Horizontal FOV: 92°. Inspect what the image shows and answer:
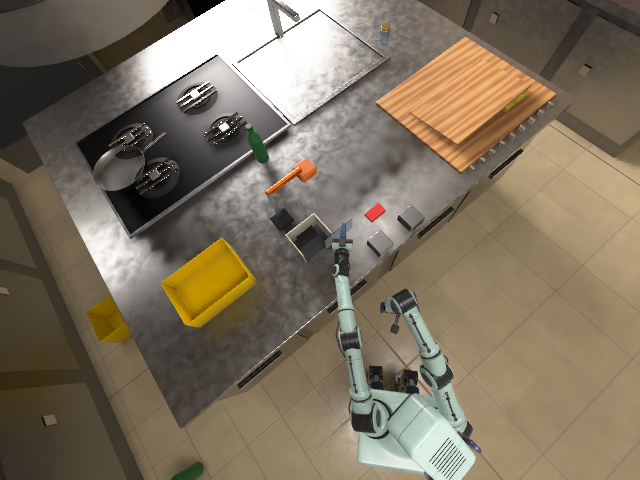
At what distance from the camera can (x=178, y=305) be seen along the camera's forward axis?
1487 millimetres

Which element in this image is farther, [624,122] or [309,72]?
[624,122]

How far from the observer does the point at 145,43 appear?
3.736 meters

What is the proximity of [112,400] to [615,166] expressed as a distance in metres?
4.420

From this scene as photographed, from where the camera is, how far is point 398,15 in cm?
216.1

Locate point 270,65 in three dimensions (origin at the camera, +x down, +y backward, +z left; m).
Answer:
(-1.190, -2.112, 0.338)

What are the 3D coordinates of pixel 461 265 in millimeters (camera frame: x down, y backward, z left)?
(199, -2420, -1106)

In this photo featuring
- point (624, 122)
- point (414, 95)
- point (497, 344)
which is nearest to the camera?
point (414, 95)

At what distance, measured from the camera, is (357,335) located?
121.8cm

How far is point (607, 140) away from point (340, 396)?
2978mm

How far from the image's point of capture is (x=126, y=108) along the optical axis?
6.898ft

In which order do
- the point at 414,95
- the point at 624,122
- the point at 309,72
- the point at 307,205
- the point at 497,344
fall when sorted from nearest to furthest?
the point at 307,205 < the point at 414,95 < the point at 309,72 < the point at 497,344 < the point at 624,122

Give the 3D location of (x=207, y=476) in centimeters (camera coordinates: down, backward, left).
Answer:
(159.5, -208.8, 75.9)

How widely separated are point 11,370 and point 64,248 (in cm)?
131.5

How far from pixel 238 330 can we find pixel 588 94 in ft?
10.251

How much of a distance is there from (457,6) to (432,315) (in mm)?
2793

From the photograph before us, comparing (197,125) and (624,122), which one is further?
(624,122)

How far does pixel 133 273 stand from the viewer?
1.662 metres

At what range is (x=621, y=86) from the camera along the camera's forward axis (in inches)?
88.55

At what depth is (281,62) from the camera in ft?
6.927

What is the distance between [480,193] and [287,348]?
71.70 inches

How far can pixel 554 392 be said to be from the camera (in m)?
2.062

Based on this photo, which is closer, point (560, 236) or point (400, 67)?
point (400, 67)
